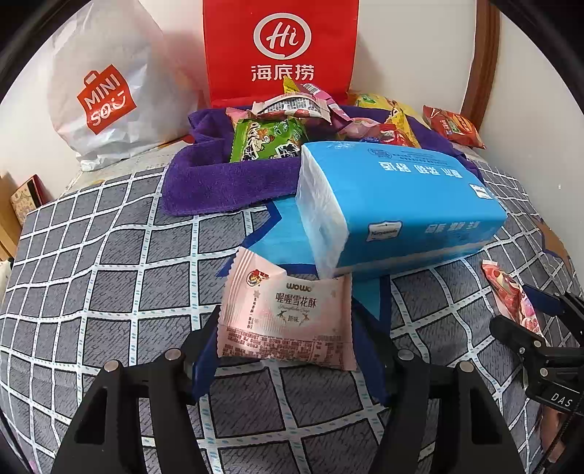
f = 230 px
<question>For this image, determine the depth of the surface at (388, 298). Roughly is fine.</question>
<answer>13 centimeters or so.</answer>
